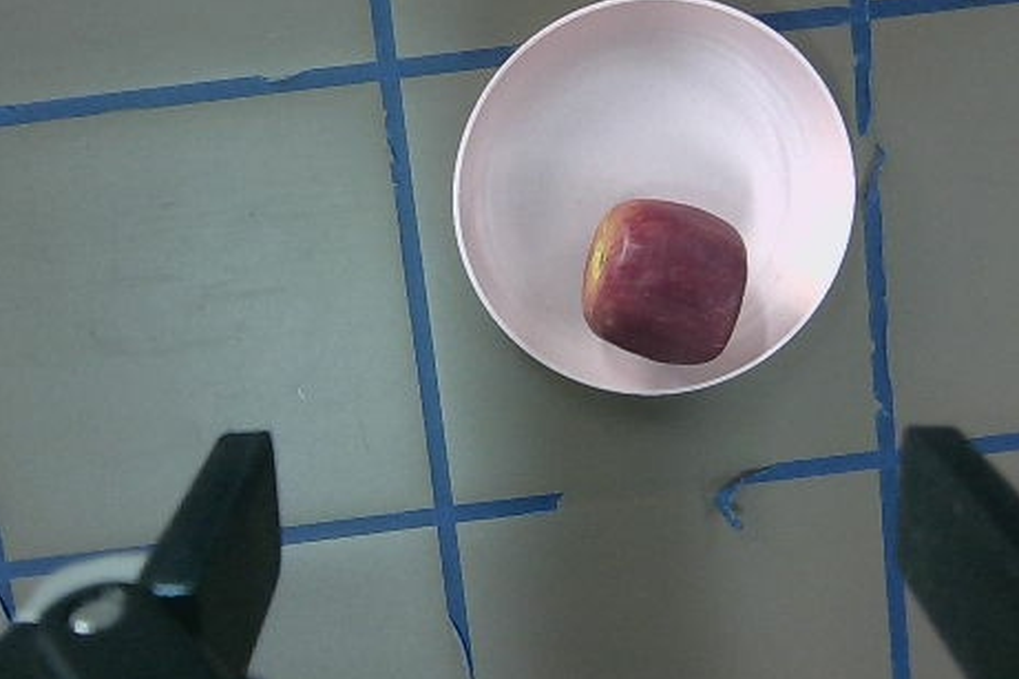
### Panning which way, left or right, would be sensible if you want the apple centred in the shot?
Right.

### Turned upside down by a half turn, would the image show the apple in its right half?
No.

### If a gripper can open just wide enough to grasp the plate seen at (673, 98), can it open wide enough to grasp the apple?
Yes.

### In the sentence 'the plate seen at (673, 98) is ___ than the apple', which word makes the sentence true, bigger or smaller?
Bigger.

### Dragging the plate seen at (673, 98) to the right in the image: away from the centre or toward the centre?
Away from the centre.

